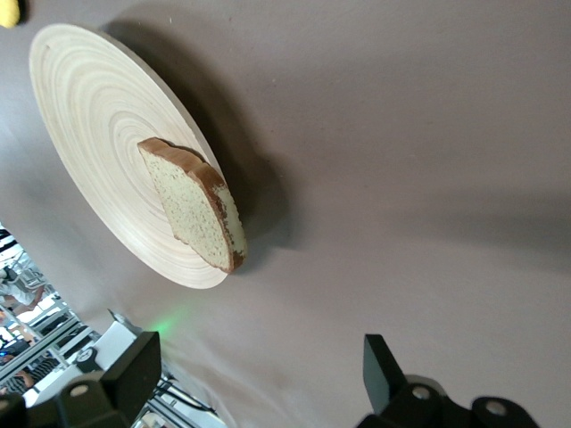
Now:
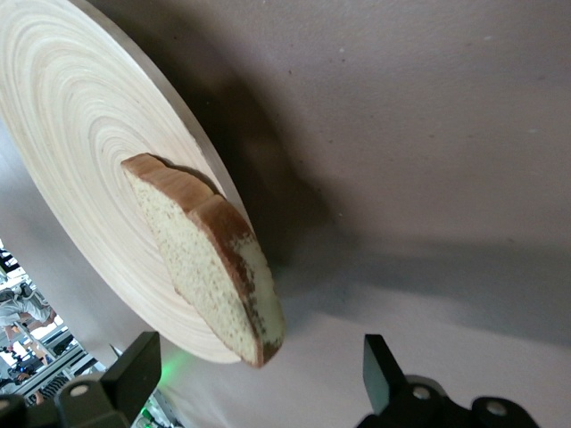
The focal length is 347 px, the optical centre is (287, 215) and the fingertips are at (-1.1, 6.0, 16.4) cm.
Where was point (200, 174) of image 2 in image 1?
[193, 150]
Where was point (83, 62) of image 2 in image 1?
[111, 75]
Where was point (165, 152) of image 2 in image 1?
[169, 136]
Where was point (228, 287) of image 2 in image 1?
[212, 216]
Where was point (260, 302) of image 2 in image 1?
[230, 225]
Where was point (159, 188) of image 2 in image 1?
[168, 159]
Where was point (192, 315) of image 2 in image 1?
[187, 257]
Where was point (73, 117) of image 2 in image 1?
[98, 110]
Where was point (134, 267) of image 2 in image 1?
[140, 225]
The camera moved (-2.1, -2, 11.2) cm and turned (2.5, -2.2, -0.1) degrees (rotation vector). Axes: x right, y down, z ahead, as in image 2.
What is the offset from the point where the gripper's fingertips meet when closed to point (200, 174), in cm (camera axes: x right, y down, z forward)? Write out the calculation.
Match in image 1: (193, 150)
Lens distortion: small
Without the rotation = (193, 150) rotated by (-2.5, 2.2, 0.1) degrees = (208, 166)
Disparity in x = 208 - 200 = 8 px, too small to triangulate
Depth ≈ 18.7 cm
Right of the camera = (x - centre x) · depth / focal length = (200 - 287) · 18.7 / 347 = -4.7 cm
Down from the camera = (y - centre y) · depth / focal length = (174 - 215) · 18.7 / 347 = -2.2 cm
From the fingertips = (right, down, depth) - fingertips = (-4.7, -2.2, 18.7) - (-1.1, 6.0, 16.4) = (-3.6, -8.2, 2.3) cm
Would the fingertips close on that exact spot? no
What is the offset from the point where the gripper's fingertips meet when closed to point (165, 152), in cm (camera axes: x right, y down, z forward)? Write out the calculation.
Match in image 1: (169, 136)
Lens distortion: small
Without the rotation = (169, 136) rotated by (-2.5, 2.2, 0.1) degrees = (185, 152)
Disparity in x = 185 - 165 = 20 px
Pixels from centre = 185 - 287 = -102 px
Depth = (focal length · move right - pixels from centre · move ahead) / disparity = (347 · (-2.1) - (-102) · 11.2) / 20 = (-728.7 - (-1142.4)) / 20 = 413.7 / 20 = 20.7 cm
Right of the camera = (x - centre x) · depth / focal length = (165 - 287) · 20.7 / 347 = -7.3 cm
Down from the camera = (y - centre y) · depth / focal length = (152 - 215) · 20.7 / 347 = -3.8 cm
From the fingertips = (right, down, depth) - fingertips = (-7.3, -3.8, 20.7) - (-1.1, 6.0, 16.4) = (-6.2, -9.8, 4.3) cm
Would the fingertips close on that exact spot? no
